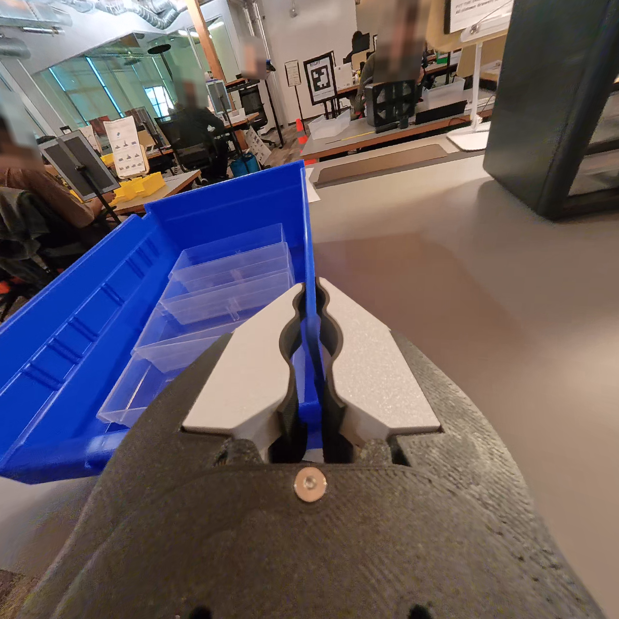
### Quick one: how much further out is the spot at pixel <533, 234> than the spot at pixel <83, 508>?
Roughly 93 mm farther from the camera.

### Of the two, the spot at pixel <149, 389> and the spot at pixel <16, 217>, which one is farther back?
The spot at pixel <16, 217>, it's more distant.

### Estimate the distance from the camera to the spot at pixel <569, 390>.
The depth is 158 mm.

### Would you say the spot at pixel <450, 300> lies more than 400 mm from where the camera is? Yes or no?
No.

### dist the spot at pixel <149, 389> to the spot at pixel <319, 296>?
About 188 mm, straight-line.

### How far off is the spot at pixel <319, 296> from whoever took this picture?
Roughly 121 mm.

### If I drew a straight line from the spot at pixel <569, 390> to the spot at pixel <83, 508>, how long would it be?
325 mm

